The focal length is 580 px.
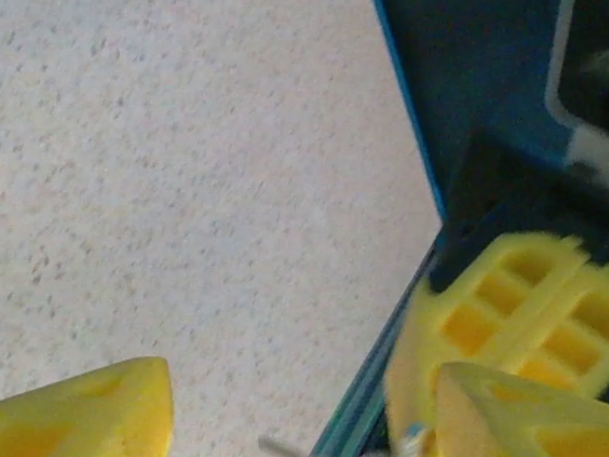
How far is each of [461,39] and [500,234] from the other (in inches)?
21.59

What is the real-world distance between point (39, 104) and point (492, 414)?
0.273 m

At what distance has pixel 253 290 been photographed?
40.8 centimetres

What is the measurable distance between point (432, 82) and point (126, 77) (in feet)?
1.445

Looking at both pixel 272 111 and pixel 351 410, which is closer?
pixel 272 111

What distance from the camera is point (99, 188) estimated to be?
1.012 feet

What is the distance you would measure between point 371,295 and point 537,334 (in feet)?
1.379

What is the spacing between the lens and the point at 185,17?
37.3 centimetres

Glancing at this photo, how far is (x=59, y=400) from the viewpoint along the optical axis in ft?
0.250

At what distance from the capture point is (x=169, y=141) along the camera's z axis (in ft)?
1.155

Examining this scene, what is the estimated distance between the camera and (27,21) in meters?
0.278

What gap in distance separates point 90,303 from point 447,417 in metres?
0.248

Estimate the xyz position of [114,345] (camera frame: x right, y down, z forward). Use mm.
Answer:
(-101, 62, 309)

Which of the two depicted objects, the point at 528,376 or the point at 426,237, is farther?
the point at 426,237

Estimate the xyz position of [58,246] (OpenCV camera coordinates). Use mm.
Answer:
(-123, 9, 285)

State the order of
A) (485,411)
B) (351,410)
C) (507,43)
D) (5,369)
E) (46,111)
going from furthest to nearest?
1. (507,43)
2. (351,410)
3. (46,111)
4. (5,369)
5. (485,411)

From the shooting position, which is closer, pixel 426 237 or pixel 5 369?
pixel 5 369

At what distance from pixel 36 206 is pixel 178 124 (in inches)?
4.40

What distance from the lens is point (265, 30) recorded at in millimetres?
448

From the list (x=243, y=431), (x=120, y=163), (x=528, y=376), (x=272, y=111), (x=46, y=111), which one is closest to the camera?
(x=528, y=376)

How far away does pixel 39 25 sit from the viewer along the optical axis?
0.929ft

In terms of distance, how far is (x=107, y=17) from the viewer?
0.320 m

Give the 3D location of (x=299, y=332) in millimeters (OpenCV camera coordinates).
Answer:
(-4, 78, 449)
